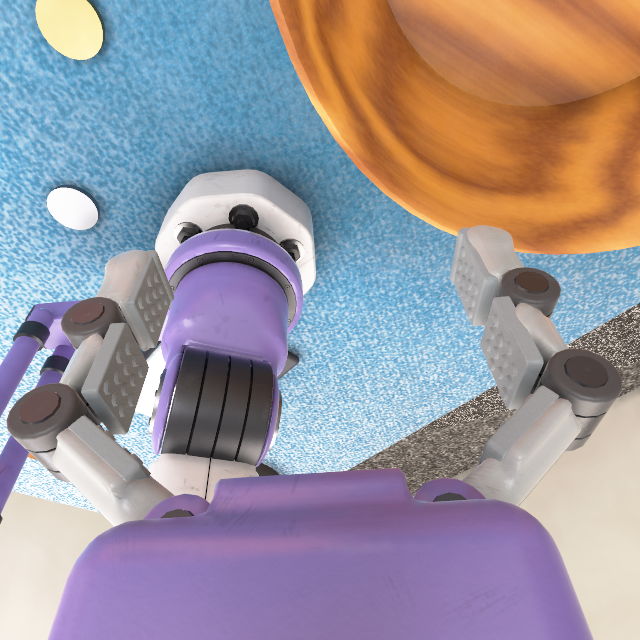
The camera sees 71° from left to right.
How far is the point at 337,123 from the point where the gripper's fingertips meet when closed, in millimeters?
153

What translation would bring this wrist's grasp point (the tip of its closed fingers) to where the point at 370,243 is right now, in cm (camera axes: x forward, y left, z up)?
(33.5, -5.5, 6.2)

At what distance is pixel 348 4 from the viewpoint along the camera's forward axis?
0.275 meters

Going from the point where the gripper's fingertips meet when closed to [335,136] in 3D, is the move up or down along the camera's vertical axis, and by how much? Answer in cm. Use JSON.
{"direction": "up", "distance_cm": 8.8}

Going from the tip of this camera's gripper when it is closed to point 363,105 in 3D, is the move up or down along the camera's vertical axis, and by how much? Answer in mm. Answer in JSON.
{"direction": "up", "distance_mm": 118}

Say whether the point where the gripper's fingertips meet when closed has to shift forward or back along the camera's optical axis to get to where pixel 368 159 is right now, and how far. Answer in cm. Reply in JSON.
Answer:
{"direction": "forward", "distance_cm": 13.7}

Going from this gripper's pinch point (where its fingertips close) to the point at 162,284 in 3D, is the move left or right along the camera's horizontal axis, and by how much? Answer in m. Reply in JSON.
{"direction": "left", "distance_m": 0.041}

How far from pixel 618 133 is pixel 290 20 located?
0.278 metres

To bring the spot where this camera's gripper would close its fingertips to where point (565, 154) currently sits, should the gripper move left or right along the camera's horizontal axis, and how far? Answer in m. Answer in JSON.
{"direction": "right", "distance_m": 0.195}

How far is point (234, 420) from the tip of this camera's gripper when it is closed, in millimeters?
167

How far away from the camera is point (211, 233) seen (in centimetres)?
35.2

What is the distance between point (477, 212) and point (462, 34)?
0.133m

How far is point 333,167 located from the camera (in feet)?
1.331

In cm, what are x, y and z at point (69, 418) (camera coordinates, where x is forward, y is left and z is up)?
(8.5, 4.8, -1.9)

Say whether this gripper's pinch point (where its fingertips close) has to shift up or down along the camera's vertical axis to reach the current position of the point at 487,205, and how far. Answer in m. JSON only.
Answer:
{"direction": "up", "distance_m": 0.066}

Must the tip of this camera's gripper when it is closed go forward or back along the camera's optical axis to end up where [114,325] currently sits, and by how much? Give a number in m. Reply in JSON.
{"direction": "back", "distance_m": 0.026}

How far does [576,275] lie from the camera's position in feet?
1.662

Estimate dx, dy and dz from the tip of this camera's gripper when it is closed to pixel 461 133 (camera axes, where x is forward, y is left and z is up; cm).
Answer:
(21.1, -11.1, 12.5)

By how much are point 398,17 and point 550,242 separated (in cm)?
19.2

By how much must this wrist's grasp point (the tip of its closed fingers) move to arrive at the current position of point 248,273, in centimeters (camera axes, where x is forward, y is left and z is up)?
(21.2, 5.1, 1.8)
